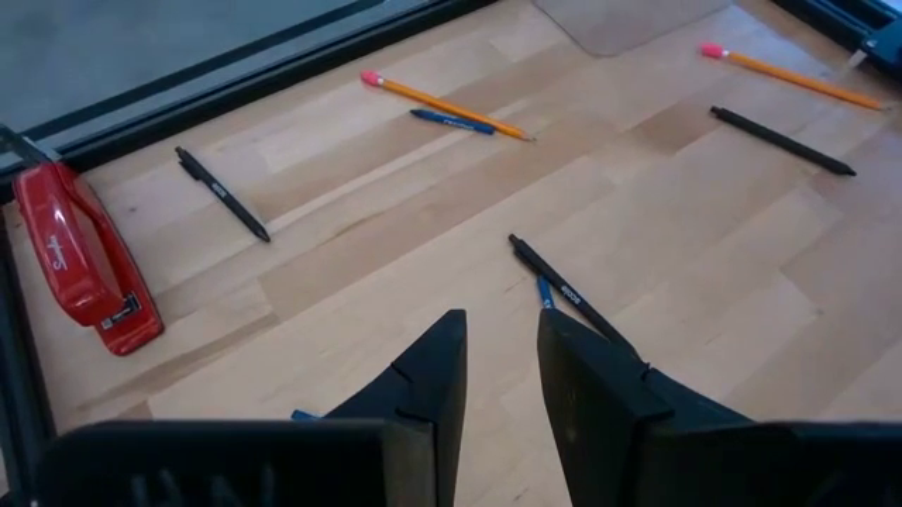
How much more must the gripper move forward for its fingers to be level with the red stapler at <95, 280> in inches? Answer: approx. 7.6 inches
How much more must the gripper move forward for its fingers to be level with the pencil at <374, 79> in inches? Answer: approx. 16.6 inches
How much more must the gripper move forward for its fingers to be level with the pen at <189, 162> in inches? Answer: approx. 13.1 inches
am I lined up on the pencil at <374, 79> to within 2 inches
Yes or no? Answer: no
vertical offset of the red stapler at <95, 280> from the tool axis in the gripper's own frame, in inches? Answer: down 2.7 inches
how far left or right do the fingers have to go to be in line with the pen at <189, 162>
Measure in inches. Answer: left 10.3 inches
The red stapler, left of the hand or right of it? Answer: left
